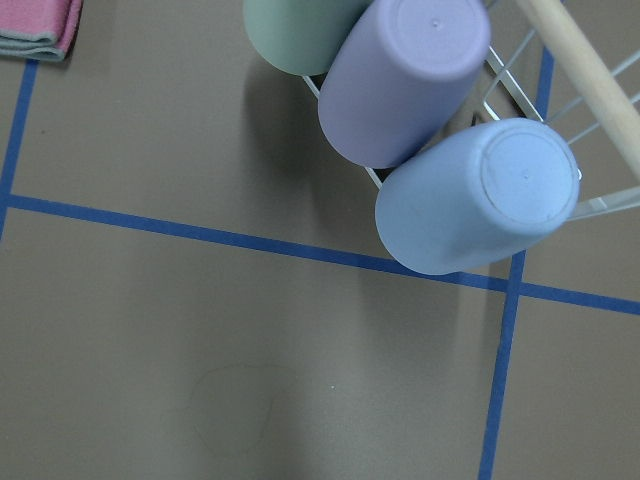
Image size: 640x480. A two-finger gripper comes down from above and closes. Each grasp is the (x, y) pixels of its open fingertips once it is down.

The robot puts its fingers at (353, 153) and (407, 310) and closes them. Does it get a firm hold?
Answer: No

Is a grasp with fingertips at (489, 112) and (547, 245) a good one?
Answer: Yes

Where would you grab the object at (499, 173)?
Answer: [[436, 119], [508, 279]]

